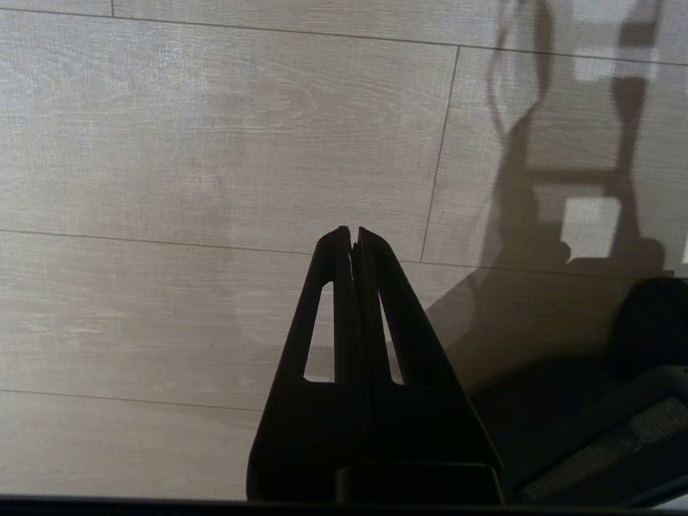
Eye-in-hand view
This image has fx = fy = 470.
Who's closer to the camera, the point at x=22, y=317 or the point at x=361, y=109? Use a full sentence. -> Of the point at x=22, y=317 and the point at x=361, y=109, the lower depth value goes to the point at x=361, y=109.
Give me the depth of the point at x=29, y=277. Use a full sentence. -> From where the picture was taken, the point at x=29, y=277 is about 0.457 metres away.
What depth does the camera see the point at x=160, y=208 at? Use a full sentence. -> As far as I can tell, the point at x=160, y=208 is 0.436 metres from the camera.
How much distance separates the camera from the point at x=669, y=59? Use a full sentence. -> Relative to the camera, the point at x=669, y=59 sits at a depth of 0.408 metres.
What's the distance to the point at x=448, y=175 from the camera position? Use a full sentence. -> The camera is separated from the point at x=448, y=175 by 0.437 metres.
